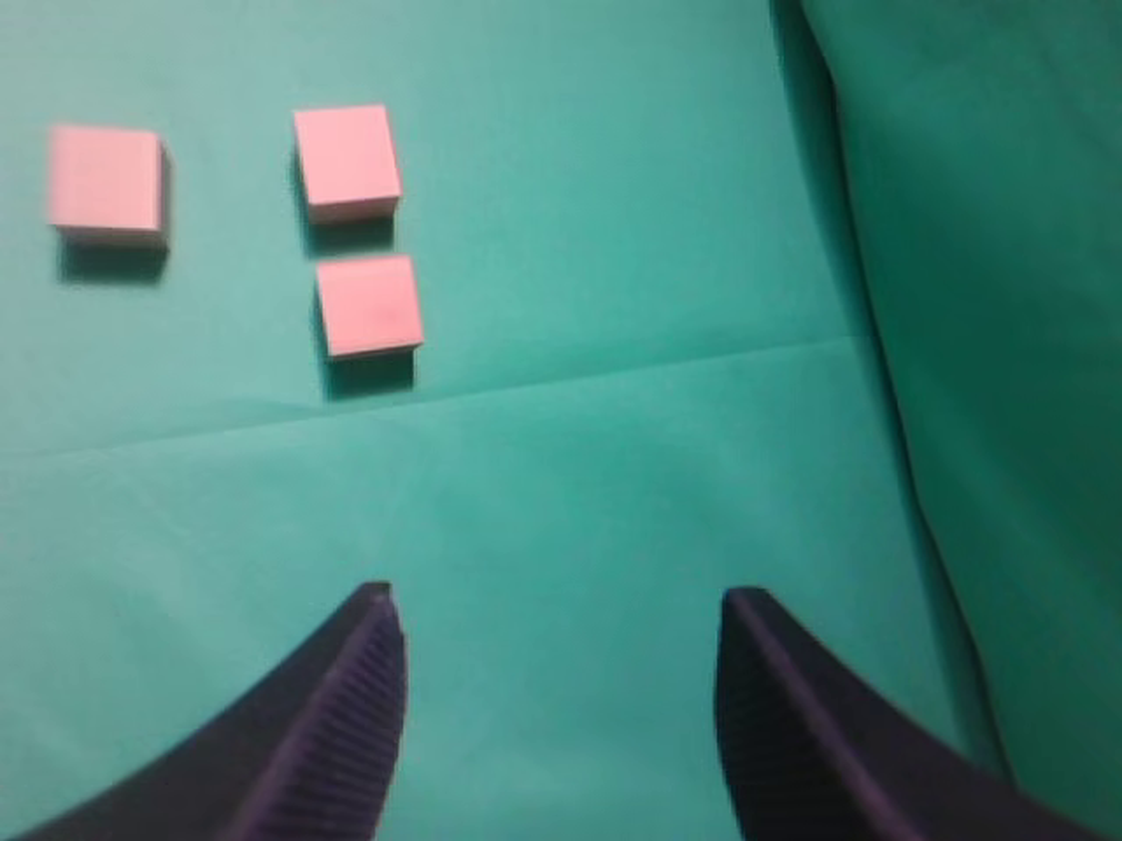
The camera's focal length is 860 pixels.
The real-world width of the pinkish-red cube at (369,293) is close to 3.0 centimeters.
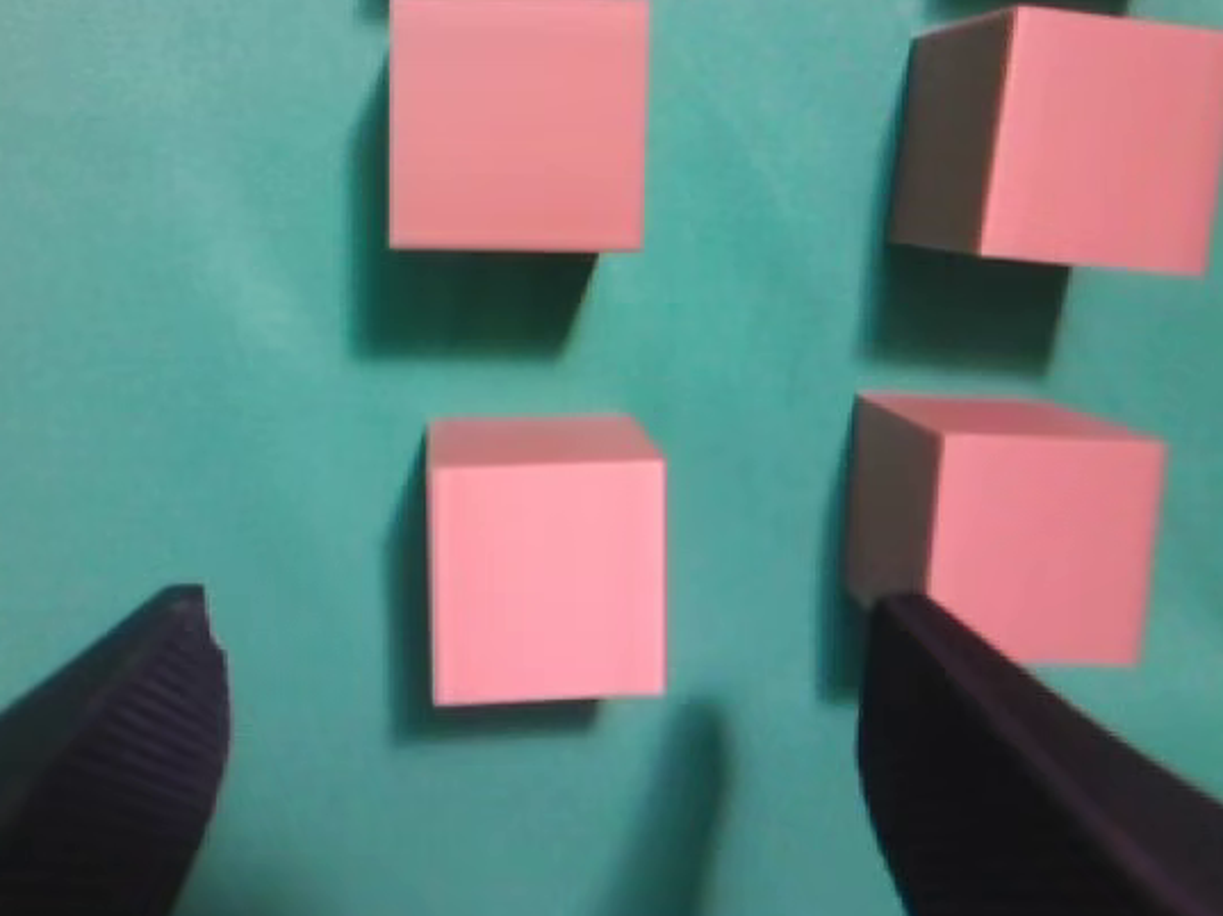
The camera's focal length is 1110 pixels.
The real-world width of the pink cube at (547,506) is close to 3.0 centimeters.
